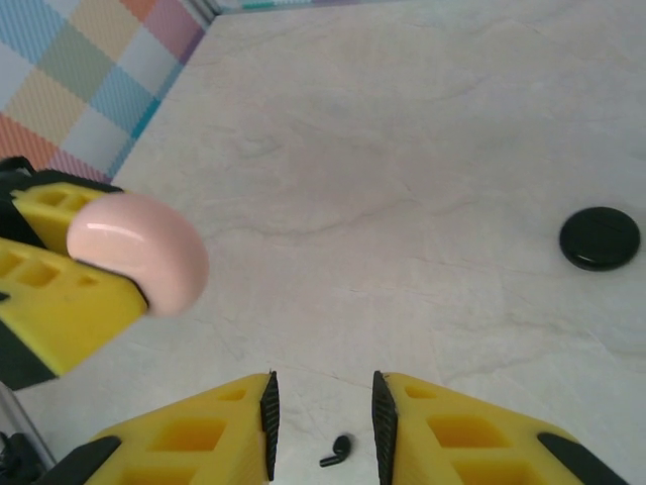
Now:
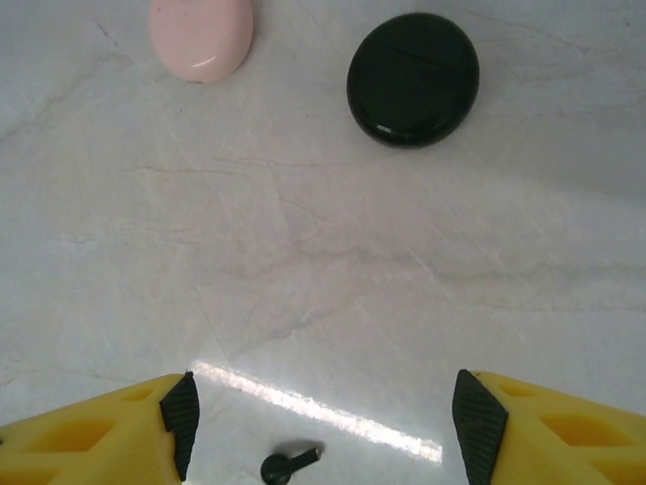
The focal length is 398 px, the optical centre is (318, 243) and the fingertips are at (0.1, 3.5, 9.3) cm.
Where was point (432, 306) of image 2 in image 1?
[602, 368]
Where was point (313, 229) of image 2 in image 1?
[521, 308]
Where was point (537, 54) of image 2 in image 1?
out of view
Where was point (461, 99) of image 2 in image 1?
[629, 251]
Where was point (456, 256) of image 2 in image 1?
[622, 339]
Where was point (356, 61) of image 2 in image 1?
[568, 223]
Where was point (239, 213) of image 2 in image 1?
[472, 291]
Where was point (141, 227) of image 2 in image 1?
[402, 289]
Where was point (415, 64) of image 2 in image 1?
[605, 229]
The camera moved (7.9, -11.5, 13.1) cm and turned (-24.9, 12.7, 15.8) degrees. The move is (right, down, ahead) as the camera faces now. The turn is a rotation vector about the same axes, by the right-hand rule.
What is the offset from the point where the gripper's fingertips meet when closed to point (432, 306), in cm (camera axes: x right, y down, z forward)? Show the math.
Same point in image 1: (602, 368)
Lens distortion: small
Corrected for the turn = (602, 368) rotated by (24.9, -12.7, -15.8) degrees = (483, 127)
Parallax in y = 127 - 306 = -179 px
Pixels from centre = 127 - 243 = -116 px
Depth = (focal length × move down - pixels from centre × move ahead) / parallax = (398 × (-11.5) - (-116) × 13.1) / (-179) = (-4577 - (-1519.6)) / (-179) = -3057.4 / (-179) = 17.1 cm
Right of the camera = (x - centre x) × depth / focal length = (432 - 318) × 17.1 / 398 = 4.9 cm
Down from the camera = (y - centre y) × depth / focal length = (306 - 243) × 17.1 / 398 = 2.7 cm
Offset = (right, down, depth) - fingertips = (4.9, 2.7, 17.1) - (0.1, 3.5, 9.3) = (4.8, -0.8, 7.8) cm
If I closed now, would that point be between the fingertips? no
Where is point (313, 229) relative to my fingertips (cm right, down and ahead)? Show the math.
Same point in image 1: (521, 308)
Lens distortion: small
Corrected for the turn = (521, 308) rotated by (24.9, -12.7, -15.8) degrees = (412, 90)
Parallax in y = 90 - 229 = -139 px
Pixels from centre = 90 - 243 = -153 px
Depth = (focal length × move down - pixels from centre × move ahead) / parallax = (398 × (-11.5) - (-153) × 13.1) / (-139) = (-4577 - (-2004.3)) / (-139) = -2572.7 / (-139) = 18.5 cm
Right of the camera = (x - centre x) × depth / focal length = (313 - 318) × 18.5 / 398 = -0.2 cm
Down from the camera = (y - centre y) × depth / focal length = (229 - 243) × 18.5 / 398 = -0.7 cm
Offset = (right, down, depth) - fingertips = (-0.2, -0.7, 18.5) - (0.1, 3.5, 9.3) = (-0.3, -4.2, 9.2) cm
If I closed now, would that point be between the fingertips? no
